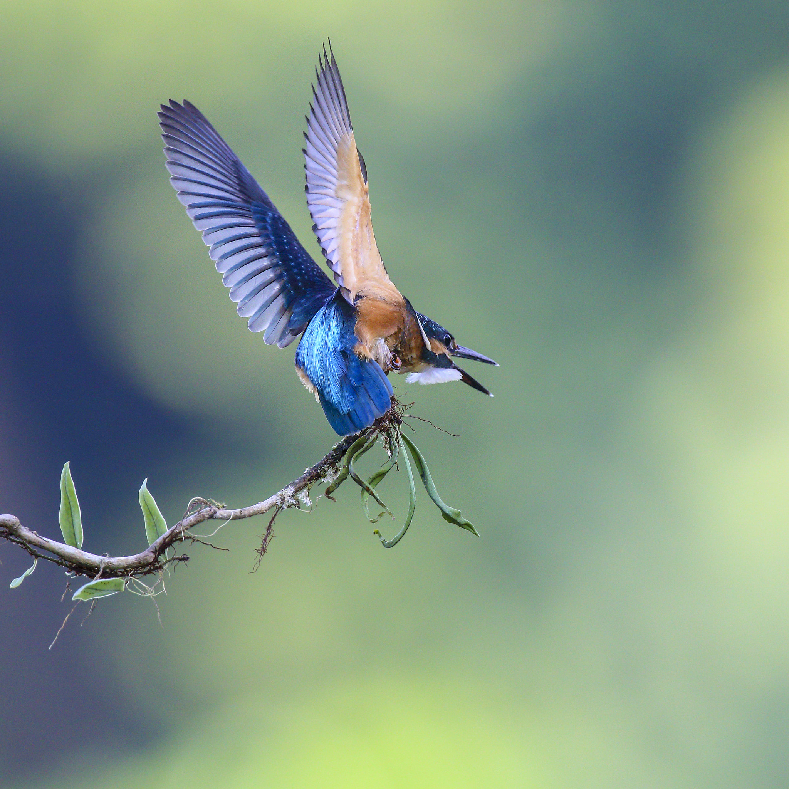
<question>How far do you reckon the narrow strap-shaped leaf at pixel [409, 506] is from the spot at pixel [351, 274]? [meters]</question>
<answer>Roughly 0.105 meters</answer>
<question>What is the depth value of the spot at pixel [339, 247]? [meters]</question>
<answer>Roughly 0.476 meters</answer>
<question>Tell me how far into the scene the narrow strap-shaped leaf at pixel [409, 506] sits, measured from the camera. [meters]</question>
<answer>Roughly 0.426 meters</answer>
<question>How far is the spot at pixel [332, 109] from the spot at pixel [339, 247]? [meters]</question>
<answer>Roughly 0.057 meters</answer>
